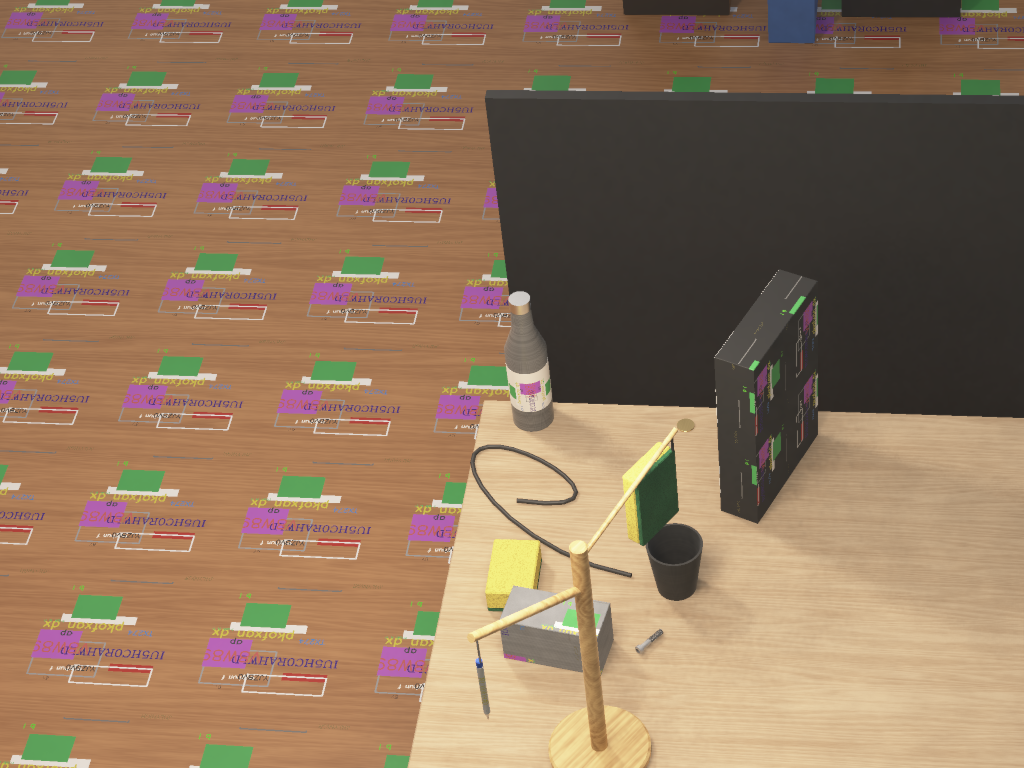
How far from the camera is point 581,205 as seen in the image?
137.20 inches

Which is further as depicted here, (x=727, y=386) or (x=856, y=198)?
(x=856, y=198)

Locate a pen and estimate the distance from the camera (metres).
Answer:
[483, 687], 2.610 metres

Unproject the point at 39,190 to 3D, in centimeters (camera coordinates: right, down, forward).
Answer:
(-101.8, -41.7, 498.9)

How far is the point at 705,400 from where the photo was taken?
3.737m

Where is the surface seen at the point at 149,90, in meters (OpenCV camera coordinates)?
(-0.817, -0.661, 5.215)

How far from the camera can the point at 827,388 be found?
368.1 cm

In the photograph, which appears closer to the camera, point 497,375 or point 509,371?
point 509,371

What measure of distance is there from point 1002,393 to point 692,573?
83.6cm

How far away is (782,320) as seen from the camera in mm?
3017

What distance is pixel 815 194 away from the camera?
11.180 ft

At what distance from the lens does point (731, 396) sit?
3013mm

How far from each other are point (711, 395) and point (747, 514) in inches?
23.36

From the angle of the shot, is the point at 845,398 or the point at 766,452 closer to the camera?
the point at 766,452

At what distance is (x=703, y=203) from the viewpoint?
3449 mm

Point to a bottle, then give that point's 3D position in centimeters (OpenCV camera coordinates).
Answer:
[527, 368], at (2.2, -2.2, 323.8)

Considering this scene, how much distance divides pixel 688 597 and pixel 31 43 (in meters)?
2.890

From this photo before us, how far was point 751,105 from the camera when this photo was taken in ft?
10.859

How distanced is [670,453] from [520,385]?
58.2cm
